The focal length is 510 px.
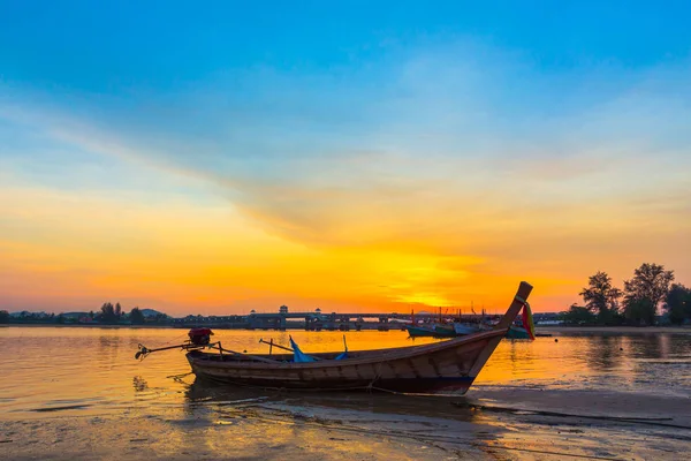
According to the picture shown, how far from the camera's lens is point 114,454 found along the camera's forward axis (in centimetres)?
1029

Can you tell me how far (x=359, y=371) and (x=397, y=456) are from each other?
878cm

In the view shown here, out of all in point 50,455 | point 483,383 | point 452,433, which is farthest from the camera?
point 483,383

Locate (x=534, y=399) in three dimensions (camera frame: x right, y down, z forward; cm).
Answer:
(644, 574, 1720)

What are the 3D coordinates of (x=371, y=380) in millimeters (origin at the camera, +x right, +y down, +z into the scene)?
(950, 5507, 18531)

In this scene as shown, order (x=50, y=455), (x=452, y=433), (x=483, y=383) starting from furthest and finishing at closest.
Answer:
(x=483, y=383)
(x=452, y=433)
(x=50, y=455)

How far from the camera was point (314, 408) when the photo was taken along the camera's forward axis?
1619cm

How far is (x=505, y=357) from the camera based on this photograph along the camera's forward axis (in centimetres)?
3869

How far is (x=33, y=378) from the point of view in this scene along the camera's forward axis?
24781 mm

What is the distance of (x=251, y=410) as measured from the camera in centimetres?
1594

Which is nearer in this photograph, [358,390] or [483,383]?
[358,390]

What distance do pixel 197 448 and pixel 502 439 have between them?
6700mm

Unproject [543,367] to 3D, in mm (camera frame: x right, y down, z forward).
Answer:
(11680, 8071, 29906)

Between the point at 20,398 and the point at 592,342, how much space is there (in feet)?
188

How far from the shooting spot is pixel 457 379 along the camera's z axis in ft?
58.5

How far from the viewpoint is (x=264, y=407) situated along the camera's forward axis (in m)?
16.6

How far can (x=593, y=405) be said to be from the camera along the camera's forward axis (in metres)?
15.8

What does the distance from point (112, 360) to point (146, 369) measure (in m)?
8.32

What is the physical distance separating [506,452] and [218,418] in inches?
319

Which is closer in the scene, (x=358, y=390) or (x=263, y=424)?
(x=263, y=424)

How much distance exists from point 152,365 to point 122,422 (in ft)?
64.3

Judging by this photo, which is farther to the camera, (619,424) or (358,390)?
(358,390)

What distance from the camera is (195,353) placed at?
2644cm
